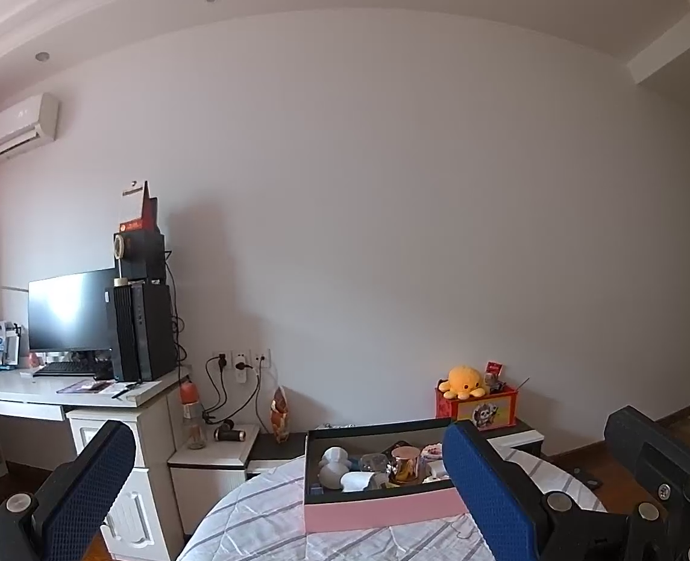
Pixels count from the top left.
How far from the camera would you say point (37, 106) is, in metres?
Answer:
1.350 metres
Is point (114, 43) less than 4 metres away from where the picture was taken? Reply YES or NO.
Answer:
YES
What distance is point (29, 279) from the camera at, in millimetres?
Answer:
1454 millimetres
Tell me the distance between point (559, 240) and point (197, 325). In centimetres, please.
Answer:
180.9 centimetres
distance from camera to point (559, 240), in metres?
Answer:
1.688 metres
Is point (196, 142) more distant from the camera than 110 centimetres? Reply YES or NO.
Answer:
YES
